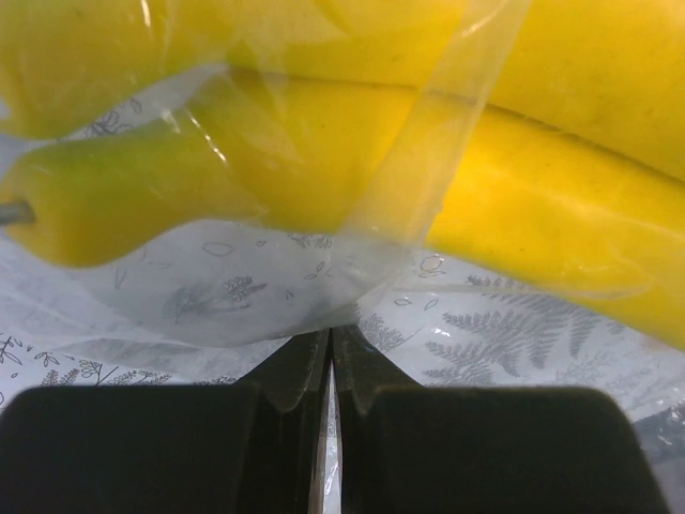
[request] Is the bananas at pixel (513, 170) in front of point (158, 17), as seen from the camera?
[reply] No.
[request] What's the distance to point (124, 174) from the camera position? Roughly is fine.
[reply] 94 mm.
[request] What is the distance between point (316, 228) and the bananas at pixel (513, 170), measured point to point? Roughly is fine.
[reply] 51 mm.
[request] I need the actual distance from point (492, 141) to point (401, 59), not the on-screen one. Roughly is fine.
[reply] 30 mm.
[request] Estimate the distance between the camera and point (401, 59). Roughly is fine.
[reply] 93 mm.
